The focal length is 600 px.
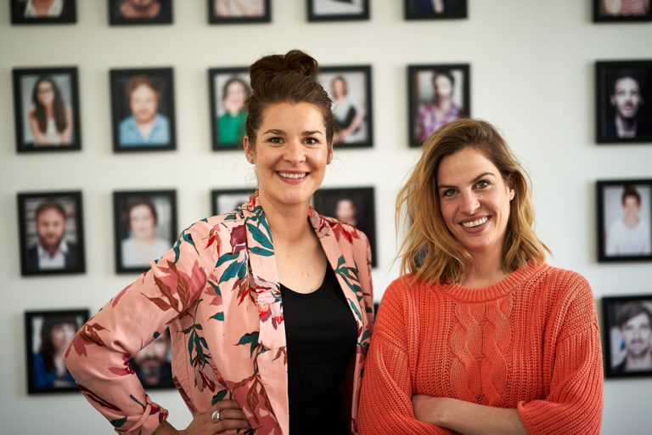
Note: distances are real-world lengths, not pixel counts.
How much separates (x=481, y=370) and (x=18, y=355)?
236 centimetres

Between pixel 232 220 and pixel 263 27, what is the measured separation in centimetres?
147

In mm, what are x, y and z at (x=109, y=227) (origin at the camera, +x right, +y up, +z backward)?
(-1070, -48, -2938)

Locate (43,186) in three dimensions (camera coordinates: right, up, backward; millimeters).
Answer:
(-1379, 151, -2910)

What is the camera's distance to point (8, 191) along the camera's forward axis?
2.90 meters

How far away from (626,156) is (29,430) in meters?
3.29

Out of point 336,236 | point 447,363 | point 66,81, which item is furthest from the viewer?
point 66,81

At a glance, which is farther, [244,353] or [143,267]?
[143,267]

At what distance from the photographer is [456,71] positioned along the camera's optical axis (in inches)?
117

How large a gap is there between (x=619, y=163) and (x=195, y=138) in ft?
7.07

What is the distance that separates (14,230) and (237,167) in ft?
3.71

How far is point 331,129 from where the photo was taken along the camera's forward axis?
6.24ft

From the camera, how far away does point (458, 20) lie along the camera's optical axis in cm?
298

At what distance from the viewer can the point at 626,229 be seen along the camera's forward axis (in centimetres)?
306

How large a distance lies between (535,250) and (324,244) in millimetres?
641

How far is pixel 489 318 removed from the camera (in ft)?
5.42

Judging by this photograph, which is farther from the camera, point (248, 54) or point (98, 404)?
point (248, 54)

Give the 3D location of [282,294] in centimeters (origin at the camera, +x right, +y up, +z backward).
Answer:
(-13, -23, -177)

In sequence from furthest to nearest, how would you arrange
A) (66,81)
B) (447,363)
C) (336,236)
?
(66,81) > (336,236) > (447,363)

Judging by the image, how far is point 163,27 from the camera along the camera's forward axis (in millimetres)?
2916

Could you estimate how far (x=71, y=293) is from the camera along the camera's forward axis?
9.60 ft

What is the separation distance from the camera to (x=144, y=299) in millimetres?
1629

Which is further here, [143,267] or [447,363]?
[143,267]
